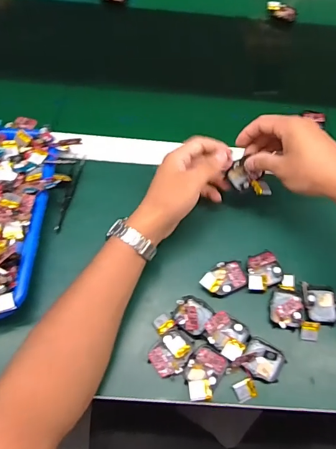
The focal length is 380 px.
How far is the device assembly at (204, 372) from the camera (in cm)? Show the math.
Edge pixels: (215, 350), (190, 400)
Physical span parallel to the image plane: about 6.0 cm
Span in pixels = sqrt((215 - 190)^2 + (400 - 350)^2) = 56 px
Distance from the camera = focal length * physical span / span in pixels = 380 * 6.0 / 56 = 40.7 cm
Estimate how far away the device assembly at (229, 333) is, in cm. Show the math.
Edge pixels: (208, 321), (244, 350)
Physical span parallel to the image plane: about 5.2 cm
Span in pixels = sqrt((244 - 208)^2 + (350 - 321)^2) = 46 px
Distance from the camera = focal length * physical span / span in pixels = 380 * 5.2 / 46 = 43.0 cm
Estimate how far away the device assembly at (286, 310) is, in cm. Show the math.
Edge pixels: (286, 290), (286, 329)
Physical span parallel to the image plane: about 4.6 cm
Span in pixels = 329 - 290 = 39 px
Distance from the camera = focal length * physical span / span in pixels = 380 * 4.6 / 39 = 44.8 cm
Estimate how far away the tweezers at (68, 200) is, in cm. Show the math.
Edge pixels: (80, 159), (55, 233)
Physical span parallel to the image plane: about 10.2 cm
Span in pixels = sqrt((80 - 55)^2 + (233 - 159)^2) = 78 px
Distance from the camera = focal length * physical span / span in pixels = 380 * 10.2 / 78 = 49.7 cm
